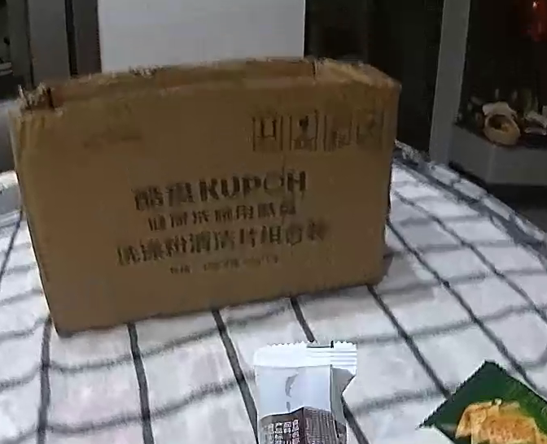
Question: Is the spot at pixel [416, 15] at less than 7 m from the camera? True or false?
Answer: True

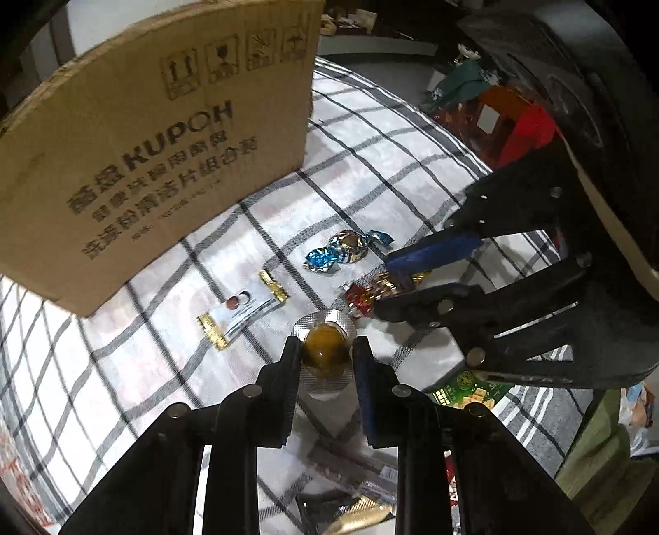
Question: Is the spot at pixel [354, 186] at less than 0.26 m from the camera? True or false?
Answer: True

